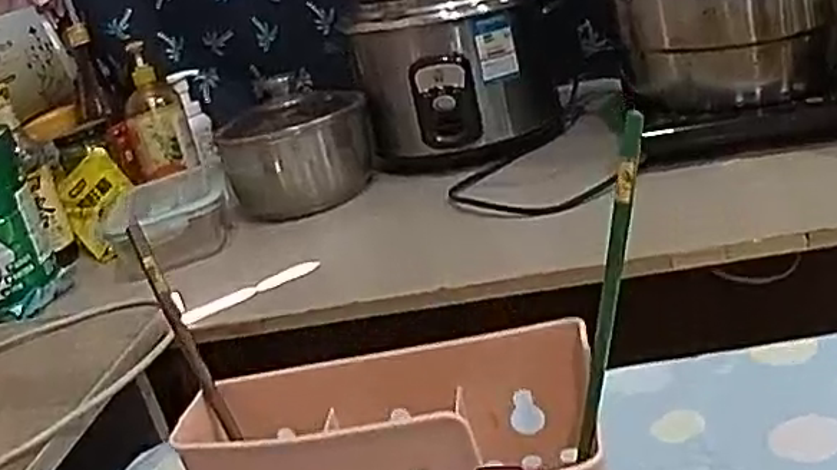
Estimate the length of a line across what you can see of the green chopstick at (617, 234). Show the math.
Real size ≈ 15.4 cm
Edge pixels: (586, 458), (635, 108)
Size in the image = √((635 − 586)² + (458 − 108)²) = 353 px
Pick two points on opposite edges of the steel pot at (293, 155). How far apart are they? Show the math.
Real size ≈ 18.0 cm
Edge pixels: (219, 154), (370, 139)
Size in the image = √((370 − 219)² + (154 − 139)²) = 152 px
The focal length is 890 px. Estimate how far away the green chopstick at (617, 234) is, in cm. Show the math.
Depth = focal length × real size ÷ size in the image = 890 × 15.4 ÷ 353 = 38.8 cm
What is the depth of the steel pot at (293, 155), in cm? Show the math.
Depth = focal length × real size ÷ size in the image = 890 × 18.0 ÷ 152 = 105.4 cm
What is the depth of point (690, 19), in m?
0.867
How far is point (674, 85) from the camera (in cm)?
92.1
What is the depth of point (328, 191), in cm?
101.9
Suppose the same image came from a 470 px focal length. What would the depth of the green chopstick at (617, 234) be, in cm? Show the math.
Depth = focal length × real size ÷ size in the image = 470 × 15.4 ÷ 353 = 20.5 cm
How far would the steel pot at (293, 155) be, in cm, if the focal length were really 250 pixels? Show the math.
Depth = focal length × real size ÷ size in the image = 250 × 18.0 ÷ 152 = 29.6 cm
